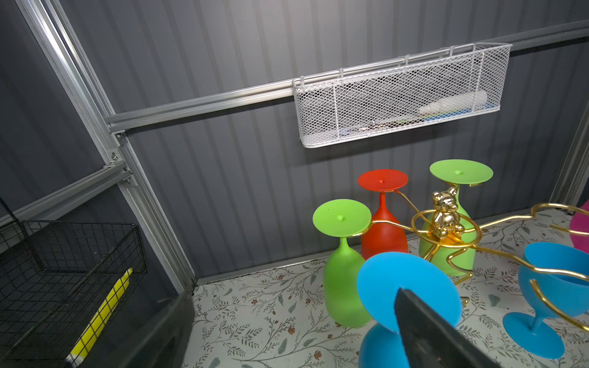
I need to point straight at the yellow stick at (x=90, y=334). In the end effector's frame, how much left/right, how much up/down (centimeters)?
22.6 cm to the left, 15.5 cm down.
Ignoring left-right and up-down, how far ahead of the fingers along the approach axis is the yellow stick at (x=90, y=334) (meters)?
0.077 m.
